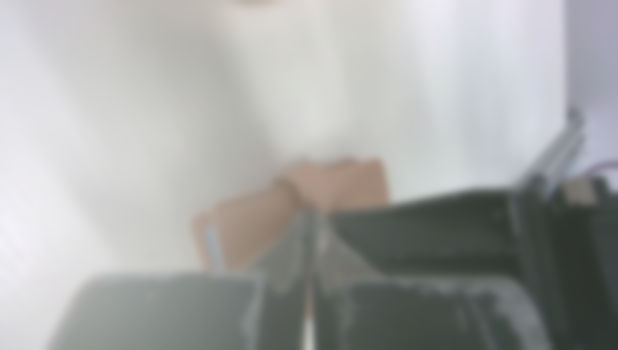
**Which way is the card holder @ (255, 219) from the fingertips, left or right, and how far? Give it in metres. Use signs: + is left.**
0.023

